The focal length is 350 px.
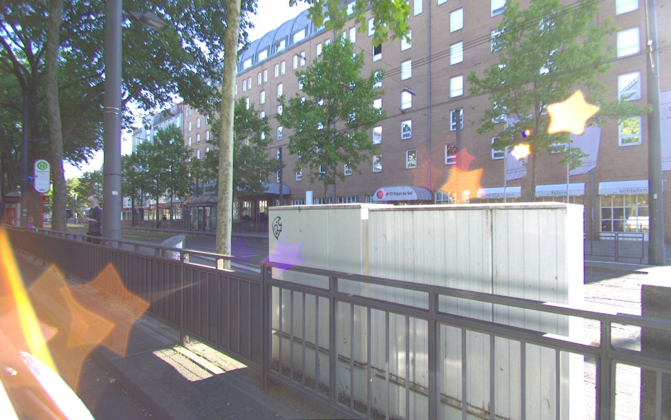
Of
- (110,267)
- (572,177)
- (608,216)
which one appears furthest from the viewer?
(608,216)

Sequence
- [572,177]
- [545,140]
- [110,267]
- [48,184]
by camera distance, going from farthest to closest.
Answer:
[572,177], [48,184], [545,140], [110,267]

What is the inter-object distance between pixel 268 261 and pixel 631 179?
23110 millimetres

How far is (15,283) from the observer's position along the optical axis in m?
7.74

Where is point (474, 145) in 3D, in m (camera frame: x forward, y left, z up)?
(28.28, -11.71, 5.00)

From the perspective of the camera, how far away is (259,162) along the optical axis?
31392 mm

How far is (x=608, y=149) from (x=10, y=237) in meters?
33.3

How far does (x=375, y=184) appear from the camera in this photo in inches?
1380

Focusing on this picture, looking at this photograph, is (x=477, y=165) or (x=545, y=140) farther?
(x=477, y=165)

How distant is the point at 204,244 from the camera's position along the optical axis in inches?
873

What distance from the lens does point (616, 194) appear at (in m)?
22.2

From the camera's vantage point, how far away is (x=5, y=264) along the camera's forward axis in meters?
10.1

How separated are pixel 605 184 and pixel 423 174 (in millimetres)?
13011

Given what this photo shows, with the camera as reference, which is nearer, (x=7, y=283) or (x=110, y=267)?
(x=110, y=267)

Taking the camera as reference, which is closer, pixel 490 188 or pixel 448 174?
pixel 490 188

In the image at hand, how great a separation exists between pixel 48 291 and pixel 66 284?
66 cm

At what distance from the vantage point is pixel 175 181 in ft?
121

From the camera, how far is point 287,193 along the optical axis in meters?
43.8

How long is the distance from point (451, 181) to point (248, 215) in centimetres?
3085

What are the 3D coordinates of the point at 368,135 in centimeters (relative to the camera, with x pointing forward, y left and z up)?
(1944, -215, 394)

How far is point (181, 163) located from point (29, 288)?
34.4 metres

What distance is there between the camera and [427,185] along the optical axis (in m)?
31.1

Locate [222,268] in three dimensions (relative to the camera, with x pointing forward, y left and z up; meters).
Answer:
(9.61, 2.98, -1.61)
